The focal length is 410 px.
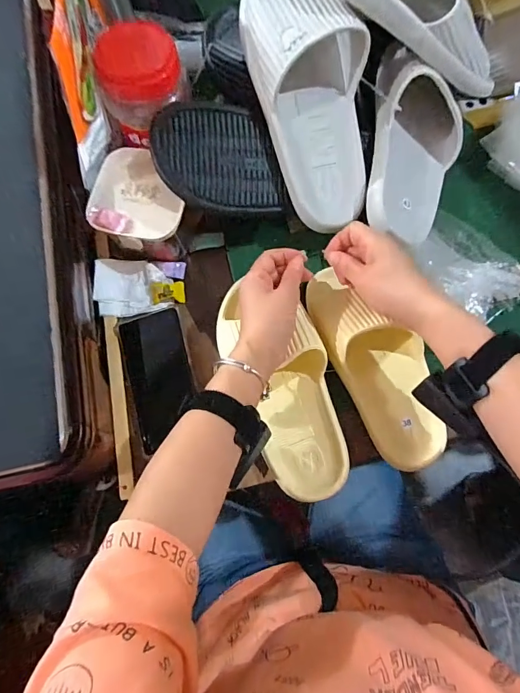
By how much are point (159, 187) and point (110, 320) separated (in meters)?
0.164

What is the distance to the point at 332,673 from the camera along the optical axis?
0.260 meters

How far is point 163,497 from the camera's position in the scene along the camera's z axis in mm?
272

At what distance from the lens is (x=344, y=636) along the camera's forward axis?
296 mm

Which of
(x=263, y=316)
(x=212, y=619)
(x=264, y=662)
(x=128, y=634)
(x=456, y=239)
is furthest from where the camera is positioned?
(x=456, y=239)

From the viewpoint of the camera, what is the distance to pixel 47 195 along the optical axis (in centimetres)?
44.9

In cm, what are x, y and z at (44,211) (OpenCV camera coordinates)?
(-21.8, -13.5, 44.3)

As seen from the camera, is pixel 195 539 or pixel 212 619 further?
pixel 212 619

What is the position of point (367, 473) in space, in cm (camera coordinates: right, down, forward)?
(14.6, 17.2, 52.6)

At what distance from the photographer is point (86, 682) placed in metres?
0.186

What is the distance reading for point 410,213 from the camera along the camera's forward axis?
46.5 cm

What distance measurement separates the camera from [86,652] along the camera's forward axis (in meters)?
0.198

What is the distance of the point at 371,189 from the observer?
1.481 feet

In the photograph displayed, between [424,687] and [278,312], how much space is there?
0.299m

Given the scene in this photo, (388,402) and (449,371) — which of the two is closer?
(449,371)

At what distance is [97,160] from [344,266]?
319mm

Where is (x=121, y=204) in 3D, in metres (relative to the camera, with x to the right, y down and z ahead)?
(-0.154, -0.156, 0.483)

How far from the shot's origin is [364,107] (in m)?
0.542

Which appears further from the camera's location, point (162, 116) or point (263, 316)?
point (162, 116)

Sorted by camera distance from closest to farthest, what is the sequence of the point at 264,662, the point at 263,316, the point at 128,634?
the point at 128,634
the point at 264,662
the point at 263,316

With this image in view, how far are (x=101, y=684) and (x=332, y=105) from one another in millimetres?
530

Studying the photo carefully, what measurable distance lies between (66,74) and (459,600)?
66.8cm

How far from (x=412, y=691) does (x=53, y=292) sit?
439 mm
